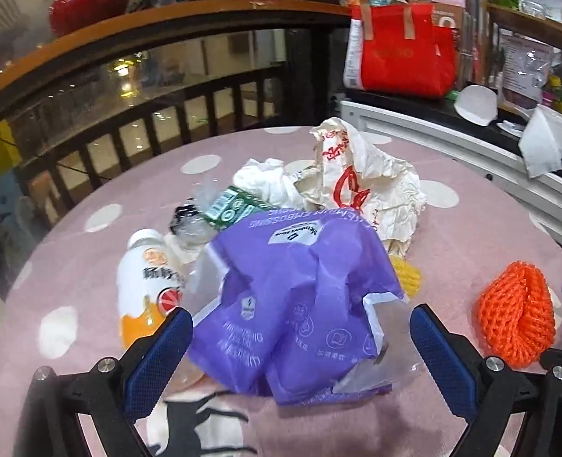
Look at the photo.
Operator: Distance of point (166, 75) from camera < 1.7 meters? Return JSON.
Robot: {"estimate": true}
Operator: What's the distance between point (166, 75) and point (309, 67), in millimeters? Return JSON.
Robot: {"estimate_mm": 622}
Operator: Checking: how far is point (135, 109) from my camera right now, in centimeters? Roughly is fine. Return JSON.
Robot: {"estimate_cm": 83}
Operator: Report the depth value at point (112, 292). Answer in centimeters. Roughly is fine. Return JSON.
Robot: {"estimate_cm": 23}
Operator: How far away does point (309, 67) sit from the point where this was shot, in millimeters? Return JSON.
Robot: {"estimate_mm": 1053}
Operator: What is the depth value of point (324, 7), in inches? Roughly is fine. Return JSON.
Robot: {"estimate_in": 19}
